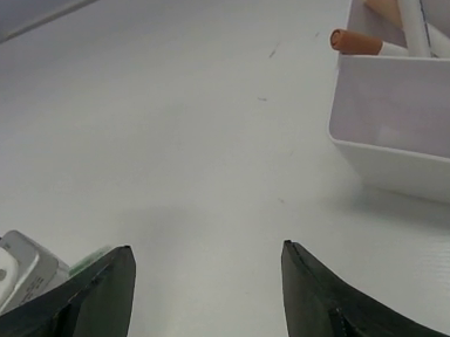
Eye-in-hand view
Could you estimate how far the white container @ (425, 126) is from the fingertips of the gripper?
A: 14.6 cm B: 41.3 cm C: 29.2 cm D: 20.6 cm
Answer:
D
